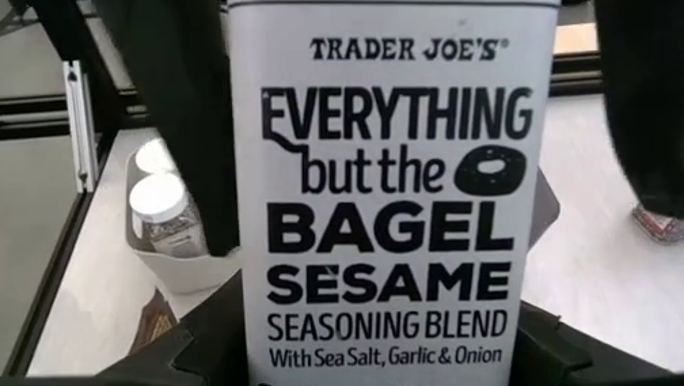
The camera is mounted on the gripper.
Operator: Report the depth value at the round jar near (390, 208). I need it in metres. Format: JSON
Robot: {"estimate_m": 0.066}
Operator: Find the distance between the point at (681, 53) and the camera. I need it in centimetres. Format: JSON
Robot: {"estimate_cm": 6.8}
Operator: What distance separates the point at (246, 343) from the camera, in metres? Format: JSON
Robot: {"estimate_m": 0.070}
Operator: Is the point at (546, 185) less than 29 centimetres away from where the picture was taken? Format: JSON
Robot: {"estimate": false}
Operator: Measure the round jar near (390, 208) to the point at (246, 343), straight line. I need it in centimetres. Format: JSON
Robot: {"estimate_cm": 3.2}
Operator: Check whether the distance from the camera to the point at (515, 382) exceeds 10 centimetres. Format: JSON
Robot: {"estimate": false}
